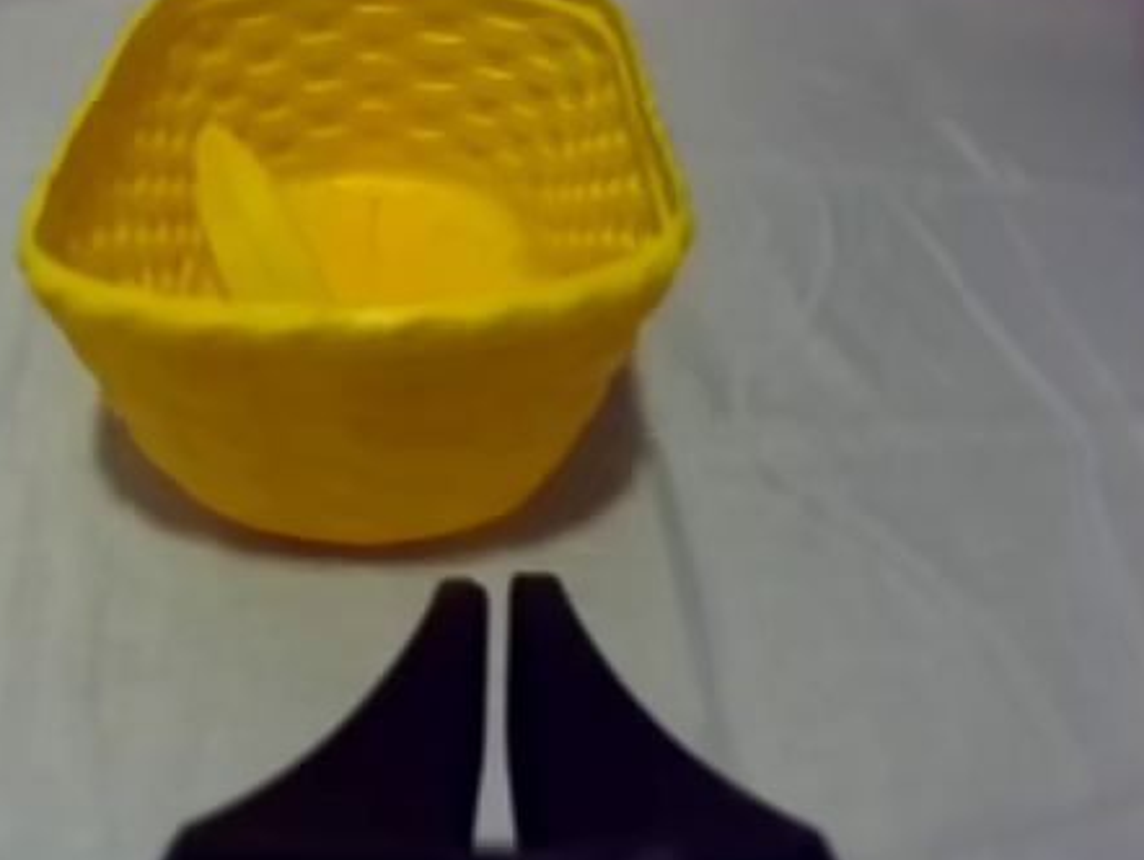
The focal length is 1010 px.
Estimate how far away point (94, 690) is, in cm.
25.8
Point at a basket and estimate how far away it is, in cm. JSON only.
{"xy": [389, 413], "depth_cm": 24.1}
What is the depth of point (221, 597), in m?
0.284
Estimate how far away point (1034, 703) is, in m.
0.288
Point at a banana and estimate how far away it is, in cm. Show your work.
Position in the image: (257, 218)
Opposite edges: (207, 243), (284, 204)
Size in pixels = sqrt((284 - 207)^2 + (243 - 204)^2) = 86 px
True size ≈ 3.1 cm
Distance from the camera = focal length * true size / size in pixels = 1010 * 3.1 / 86 = 36.4 cm
